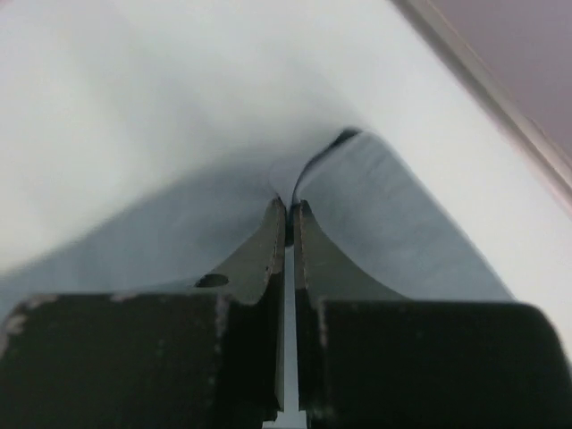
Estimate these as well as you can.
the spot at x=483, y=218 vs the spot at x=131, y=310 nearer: spot at x=131, y=310
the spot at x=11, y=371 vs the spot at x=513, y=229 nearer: spot at x=11, y=371
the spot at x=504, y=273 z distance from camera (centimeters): 26.5
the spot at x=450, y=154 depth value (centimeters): 27.2
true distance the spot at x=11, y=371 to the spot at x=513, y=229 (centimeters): 30.6
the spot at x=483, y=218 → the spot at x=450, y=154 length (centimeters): 5.7
